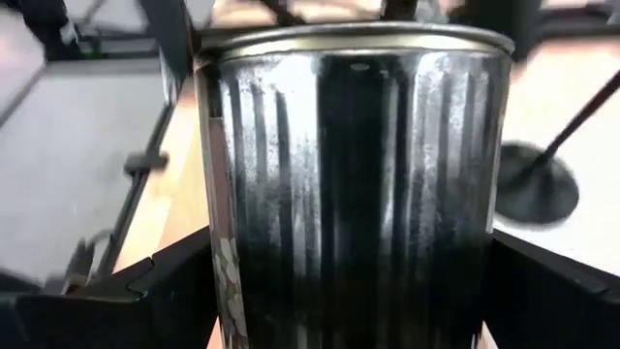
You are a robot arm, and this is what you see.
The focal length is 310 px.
* **Aim at the ribbed silver holder at (x=354, y=174) image vertical direction:** up
* **the ribbed silver holder at (x=354, y=174) z-depth:** 6.2 centimetres
